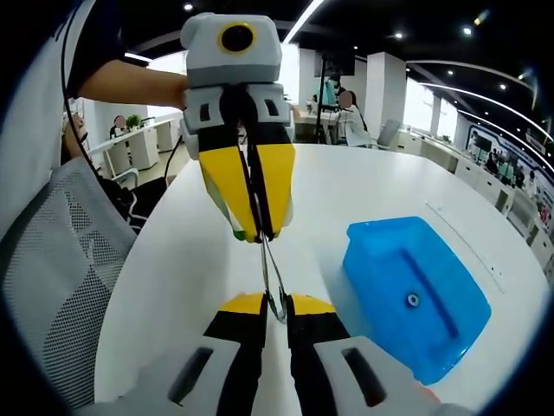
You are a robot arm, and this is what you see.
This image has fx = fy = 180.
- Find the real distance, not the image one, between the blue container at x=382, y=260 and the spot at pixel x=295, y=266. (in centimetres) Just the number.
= 10.9
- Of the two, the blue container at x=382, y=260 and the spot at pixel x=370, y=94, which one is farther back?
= spot at pixel x=370, y=94
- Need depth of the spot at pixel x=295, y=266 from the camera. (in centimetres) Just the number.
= 19.4
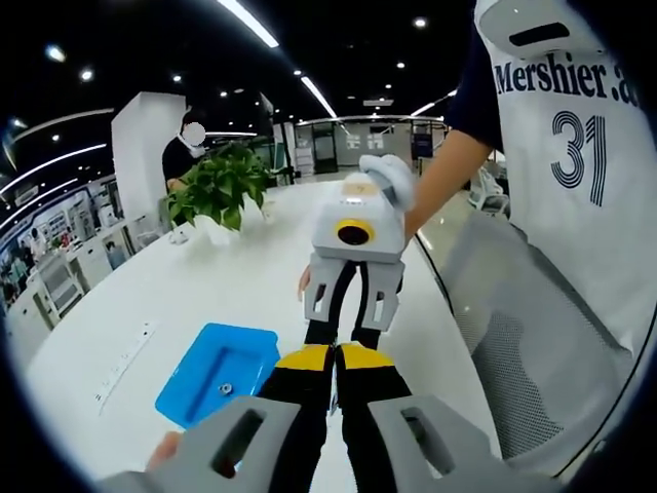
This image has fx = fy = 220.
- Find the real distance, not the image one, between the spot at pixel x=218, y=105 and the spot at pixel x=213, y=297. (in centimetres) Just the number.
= 441.6
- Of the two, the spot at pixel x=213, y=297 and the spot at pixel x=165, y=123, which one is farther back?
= spot at pixel x=165, y=123
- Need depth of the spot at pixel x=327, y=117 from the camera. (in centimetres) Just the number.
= 508.4
